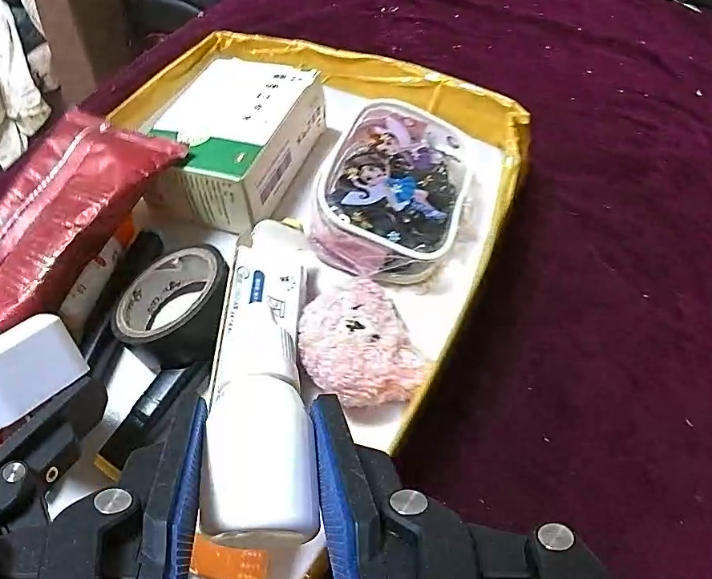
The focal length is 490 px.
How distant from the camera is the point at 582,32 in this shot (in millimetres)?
401

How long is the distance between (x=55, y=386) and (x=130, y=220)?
0.12 m

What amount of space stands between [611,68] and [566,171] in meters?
0.17

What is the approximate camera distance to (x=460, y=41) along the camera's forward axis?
37.7 cm

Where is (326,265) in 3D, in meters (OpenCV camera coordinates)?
(-0.014, -0.011, 0.237)

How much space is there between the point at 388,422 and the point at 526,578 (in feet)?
0.40

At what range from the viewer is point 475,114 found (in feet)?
0.88

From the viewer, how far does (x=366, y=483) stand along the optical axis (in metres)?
0.09

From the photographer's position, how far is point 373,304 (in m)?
0.19

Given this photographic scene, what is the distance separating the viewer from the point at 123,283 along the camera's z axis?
21.7cm

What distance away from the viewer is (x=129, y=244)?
9.00 inches

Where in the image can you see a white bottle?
(257, 456)

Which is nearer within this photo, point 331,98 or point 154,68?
point 331,98

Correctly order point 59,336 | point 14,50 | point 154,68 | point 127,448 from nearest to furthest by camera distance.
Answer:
point 59,336 → point 127,448 → point 154,68 → point 14,50

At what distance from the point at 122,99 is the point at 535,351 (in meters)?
0.33

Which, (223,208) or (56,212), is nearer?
(56,212)

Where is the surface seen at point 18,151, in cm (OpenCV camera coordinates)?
(-113.8, -48.2, 135.2)

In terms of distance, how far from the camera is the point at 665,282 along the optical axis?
240 mm

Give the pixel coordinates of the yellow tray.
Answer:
[518,127]
